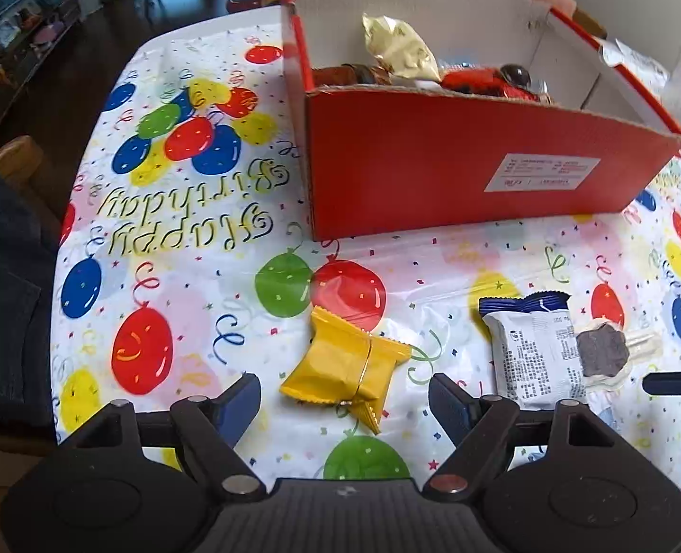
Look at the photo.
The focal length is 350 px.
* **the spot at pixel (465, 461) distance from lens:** 2.6 inches
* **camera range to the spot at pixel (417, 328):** 7.6 inches
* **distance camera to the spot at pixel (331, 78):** 9.4 inches
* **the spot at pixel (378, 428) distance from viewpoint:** 6.2 inches
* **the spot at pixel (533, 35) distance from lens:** 11.0 inches
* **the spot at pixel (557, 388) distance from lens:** 6.4 inches
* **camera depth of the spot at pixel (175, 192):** 9.2 inches
